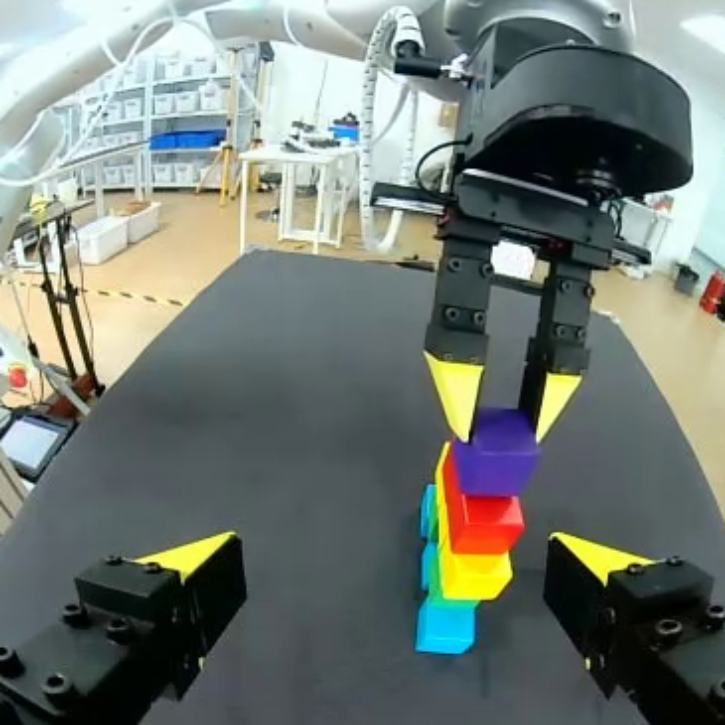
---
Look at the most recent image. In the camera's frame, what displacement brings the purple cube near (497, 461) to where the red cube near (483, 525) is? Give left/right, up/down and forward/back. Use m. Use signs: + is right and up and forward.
(0.00, -0.03, 0.01)
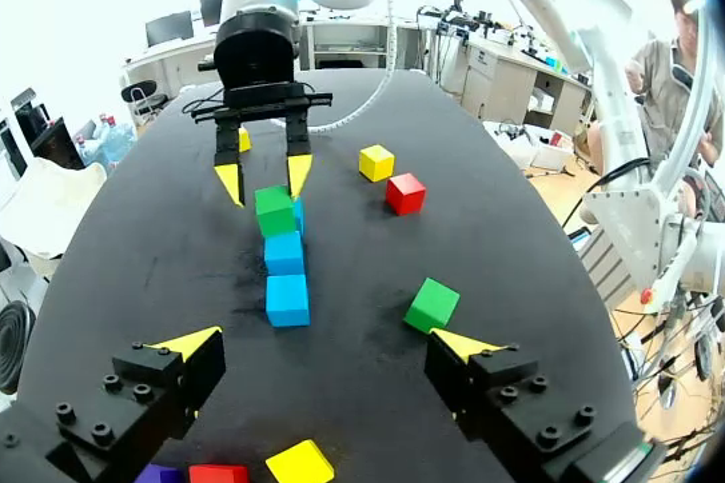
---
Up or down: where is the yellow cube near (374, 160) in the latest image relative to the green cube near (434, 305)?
up
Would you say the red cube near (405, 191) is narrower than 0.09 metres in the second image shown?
yes
